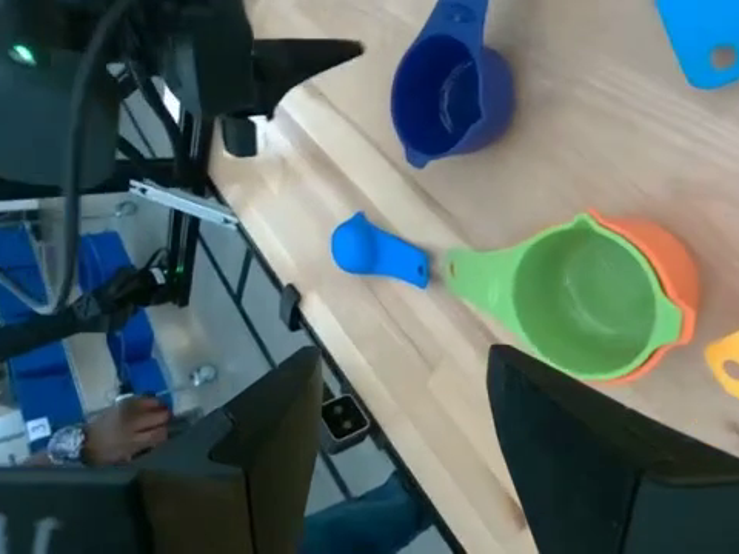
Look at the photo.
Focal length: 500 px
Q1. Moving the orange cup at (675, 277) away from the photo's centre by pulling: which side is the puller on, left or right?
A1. right

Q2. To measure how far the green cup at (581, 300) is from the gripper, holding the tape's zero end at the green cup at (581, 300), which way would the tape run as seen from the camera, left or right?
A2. left

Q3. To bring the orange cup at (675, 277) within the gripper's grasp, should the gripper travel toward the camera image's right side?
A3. yes

